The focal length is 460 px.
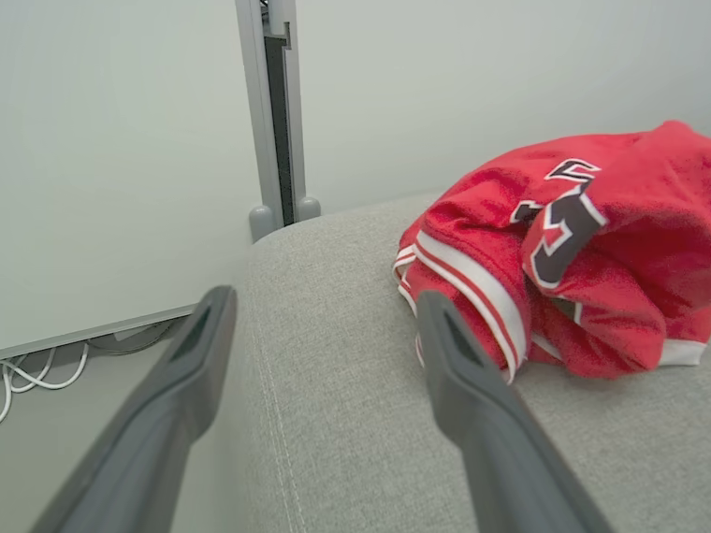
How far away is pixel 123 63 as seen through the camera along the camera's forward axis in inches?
21.82

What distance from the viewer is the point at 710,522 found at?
0.204 m

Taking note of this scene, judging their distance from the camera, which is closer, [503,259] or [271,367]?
[503,259]

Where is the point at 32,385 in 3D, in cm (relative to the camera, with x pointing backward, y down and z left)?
(-72.1, 20.0, 54.2)

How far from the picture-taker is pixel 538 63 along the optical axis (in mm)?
766

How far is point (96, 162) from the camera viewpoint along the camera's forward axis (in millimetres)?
600

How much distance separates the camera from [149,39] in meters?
0.551

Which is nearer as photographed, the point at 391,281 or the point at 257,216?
the point at 391,281

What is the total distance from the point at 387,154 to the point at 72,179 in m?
0.471

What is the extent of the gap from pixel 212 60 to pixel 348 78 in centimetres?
19.2

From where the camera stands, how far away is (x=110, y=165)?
610 millimetres

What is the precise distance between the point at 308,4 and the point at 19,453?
2.463 feet

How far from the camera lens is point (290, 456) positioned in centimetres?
26.0

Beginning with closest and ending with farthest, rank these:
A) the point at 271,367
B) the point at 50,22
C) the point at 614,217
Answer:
the point at 614,217
the point at 271,367
the point at 50,22

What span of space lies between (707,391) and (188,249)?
66.3cm

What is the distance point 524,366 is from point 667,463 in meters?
0.083

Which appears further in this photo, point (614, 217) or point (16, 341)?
point (16, 341)

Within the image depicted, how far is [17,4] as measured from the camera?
1.580 feet

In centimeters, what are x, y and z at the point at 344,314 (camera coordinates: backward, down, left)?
(-33.3, 3.5, 0.9)

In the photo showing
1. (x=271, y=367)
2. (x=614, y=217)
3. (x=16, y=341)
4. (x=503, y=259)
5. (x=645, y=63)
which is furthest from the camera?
(x=645, y=63)

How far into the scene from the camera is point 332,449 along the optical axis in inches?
9.92

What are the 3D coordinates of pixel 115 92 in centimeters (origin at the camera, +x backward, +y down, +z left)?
(-56.7, -22.3, 30.7)

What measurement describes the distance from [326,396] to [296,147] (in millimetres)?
500
